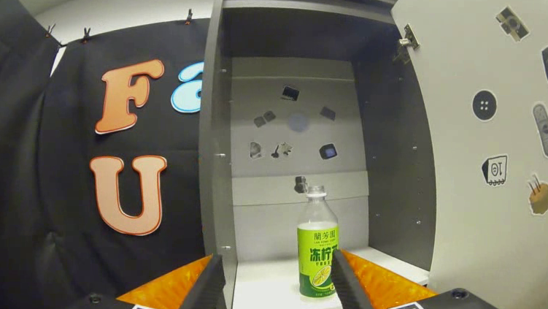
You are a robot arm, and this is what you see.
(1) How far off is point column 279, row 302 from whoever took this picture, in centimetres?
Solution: 29.7 centimetres.
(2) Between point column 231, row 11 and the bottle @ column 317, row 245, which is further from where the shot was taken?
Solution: Point column 231, row 11.
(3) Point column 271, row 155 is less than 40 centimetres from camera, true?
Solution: No.
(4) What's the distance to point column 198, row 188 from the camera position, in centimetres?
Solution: 65.2 centimetres.
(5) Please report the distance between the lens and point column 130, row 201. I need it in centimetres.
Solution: 63.0 centimetres.
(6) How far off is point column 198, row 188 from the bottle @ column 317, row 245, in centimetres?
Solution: 45.5 centimetres.
